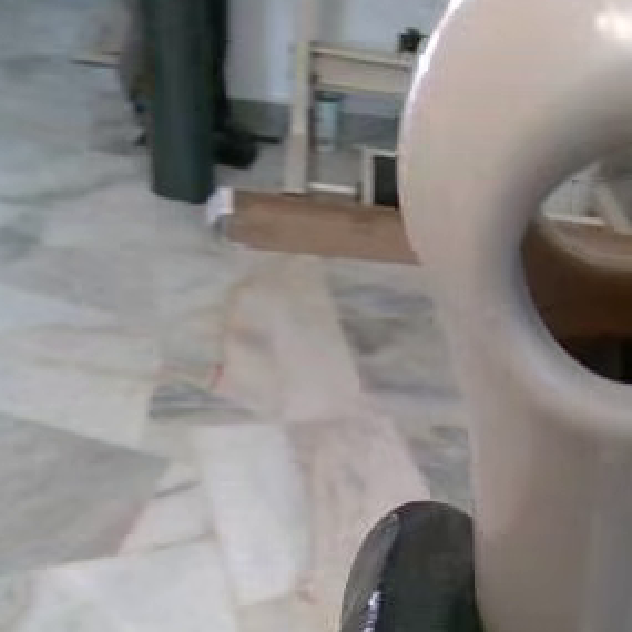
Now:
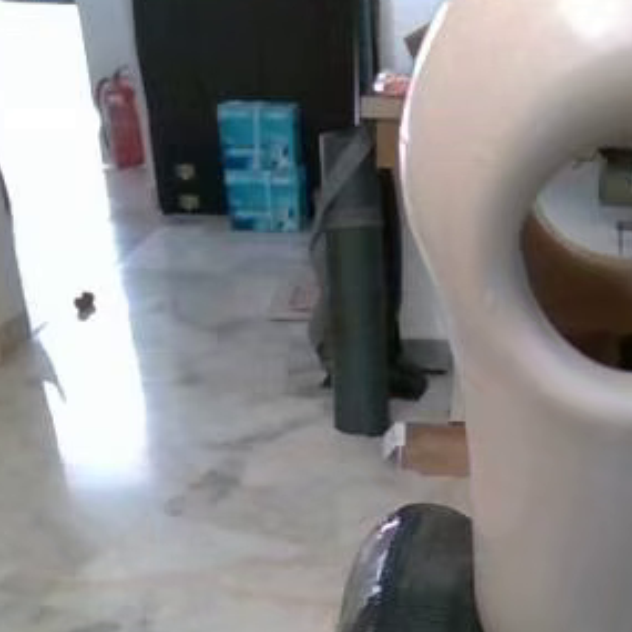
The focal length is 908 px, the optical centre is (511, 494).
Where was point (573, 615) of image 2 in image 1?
moved
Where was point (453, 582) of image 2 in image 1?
on the gripper
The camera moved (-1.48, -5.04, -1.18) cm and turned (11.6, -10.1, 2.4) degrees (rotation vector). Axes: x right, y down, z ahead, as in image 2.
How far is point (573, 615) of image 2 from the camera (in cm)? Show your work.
Same point in image 1: it moved, so can't triangulate
Estimated depth ≈ 6.8 cm
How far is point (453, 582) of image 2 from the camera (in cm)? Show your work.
Same point in image 1: it moves with the camera, so can't triangulate
Estimated depth ≈ 7.9 cm
